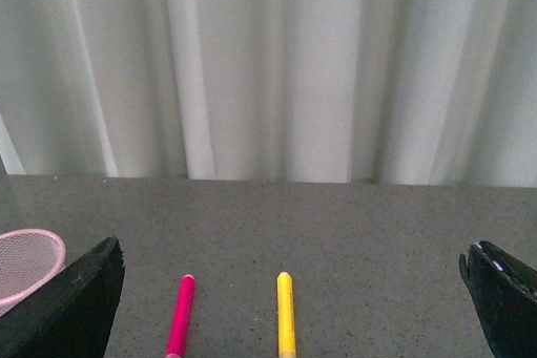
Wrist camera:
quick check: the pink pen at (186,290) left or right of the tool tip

The pink pen at (186,290)? left.

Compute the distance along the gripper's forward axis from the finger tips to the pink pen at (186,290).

The pink pen at (186,290) is 23 centimeters ahead.

